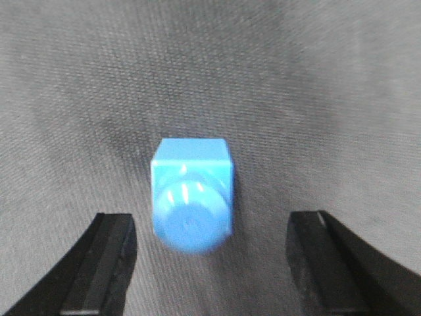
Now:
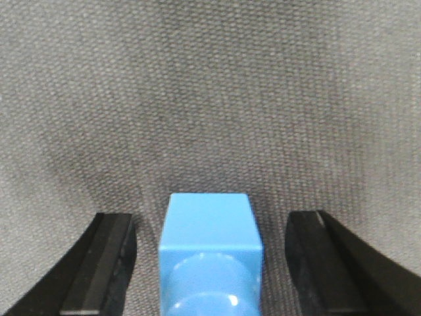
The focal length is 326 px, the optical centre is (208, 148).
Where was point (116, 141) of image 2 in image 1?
[117, 94]
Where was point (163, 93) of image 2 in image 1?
[155, 52]
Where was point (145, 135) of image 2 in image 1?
[141, 89]
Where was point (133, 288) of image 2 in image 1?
hidden
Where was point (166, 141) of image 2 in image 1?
[157, 93]
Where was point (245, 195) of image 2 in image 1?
[222, 139]
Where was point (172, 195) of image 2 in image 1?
[163, 139]
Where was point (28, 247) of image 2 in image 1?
[42, 186]
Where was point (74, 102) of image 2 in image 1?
[83, 60]
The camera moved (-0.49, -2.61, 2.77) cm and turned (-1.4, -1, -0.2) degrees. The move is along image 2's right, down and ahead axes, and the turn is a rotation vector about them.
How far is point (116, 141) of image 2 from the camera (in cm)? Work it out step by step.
In image 1: (117, 94)
Lens distortion: small
With the camera's turn undone = (117, 94) rotated by (1.4, 1, 0.2) degrees = (123, 86)
Shift in y = 86 - 141 = -55 px
Pixels from centre = 86 - 148 = -62 px
Depth = (focal length * move down - pixels from centre * move ahead) / shift = (326 * (-2.61) - (-62) * 2.77) / (-55) = (-850.86 - (-171.74)) / (-55) = -679.12 / (-55) = 12.3 cm
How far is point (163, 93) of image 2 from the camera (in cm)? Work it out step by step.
In image 1: (155, 52)
Lens distortion: small
With the camera's turn undone = (155, 52) rotated by (1.4, 1, 0.2) degrees = (161, 43)
Shift in y = 43 - 93 = -50 px
Pixels from centre = 43 - 148 = -105 px
Depth = (focal length * move down - pixels from centre * move ahead) / shift = (326 * (-2.61) - (-105) * 2.77) / (-50) = (-850.86 - (-290.85)) / (-50) = -560.01 / (-50) = 11.2 cm
